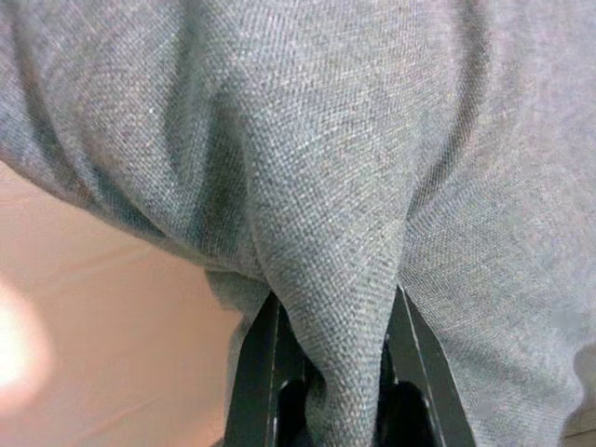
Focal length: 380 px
Q1. What depth does the camera see the spot at 246,240 at, in cm? No need to be exact. Digits only.
A1. 7

Q2. How far back from the lens is the spot at 180,198, in cm? No need to be exact. Digits only.
A2. 7

Q3. i need the depth for the spot at 268,50
In cm, please. No need to be exact. Digits only.
A3. 6

Q4. What's the camera's distance to the spot at 220,226, in cm? No need to be exact. Digits only.
A4. 8

Q5. What's the range from the camera to the spot at 467,246, in cm? No need to be exact. Digits only.
A5. 10

